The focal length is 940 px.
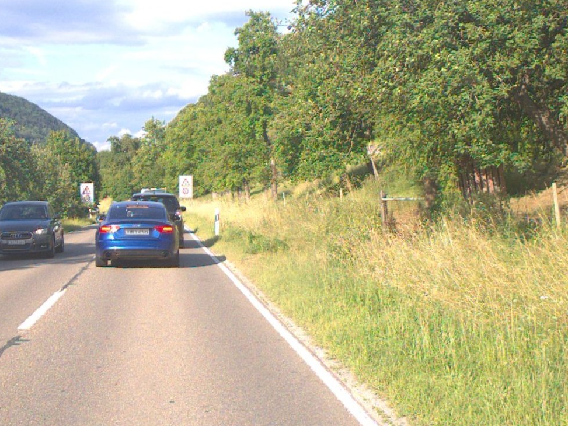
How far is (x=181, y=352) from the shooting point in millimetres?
9232

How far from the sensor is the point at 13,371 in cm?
805

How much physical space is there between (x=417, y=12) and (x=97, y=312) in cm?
595

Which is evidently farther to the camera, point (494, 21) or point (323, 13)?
point (323, 13)

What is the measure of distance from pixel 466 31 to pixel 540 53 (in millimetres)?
2504

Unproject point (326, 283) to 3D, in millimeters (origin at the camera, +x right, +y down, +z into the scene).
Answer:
(623, 1010, 14370)

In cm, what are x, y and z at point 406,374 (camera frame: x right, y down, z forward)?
(96, 121, 758)

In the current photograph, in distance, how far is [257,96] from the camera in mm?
48143

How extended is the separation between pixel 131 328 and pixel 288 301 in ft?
9.89

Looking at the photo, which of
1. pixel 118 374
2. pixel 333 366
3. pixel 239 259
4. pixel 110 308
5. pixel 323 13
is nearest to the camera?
pixel 118 374

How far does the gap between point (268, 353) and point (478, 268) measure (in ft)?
12.6

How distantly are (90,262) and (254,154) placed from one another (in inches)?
1159

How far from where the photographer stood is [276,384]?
25.3 ft

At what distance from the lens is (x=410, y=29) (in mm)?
14548

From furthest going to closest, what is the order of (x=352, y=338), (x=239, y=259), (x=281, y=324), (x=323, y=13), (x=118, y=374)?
(x=239, y=259) > (x=323, y=13) > (x=281, y=324) > (x=352, y=338) > (x=118, y=374)

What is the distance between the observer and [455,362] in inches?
320

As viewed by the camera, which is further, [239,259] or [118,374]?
[239,259]

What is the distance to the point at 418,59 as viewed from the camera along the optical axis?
1322 cm

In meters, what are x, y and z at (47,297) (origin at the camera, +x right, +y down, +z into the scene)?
(-3.60, 1.23, 14.13)

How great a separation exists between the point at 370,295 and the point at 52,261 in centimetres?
1231

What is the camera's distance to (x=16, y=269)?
19895 mm

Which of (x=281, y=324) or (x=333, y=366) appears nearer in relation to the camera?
(x=333, y=366)

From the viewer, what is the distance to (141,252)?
19.5 meters
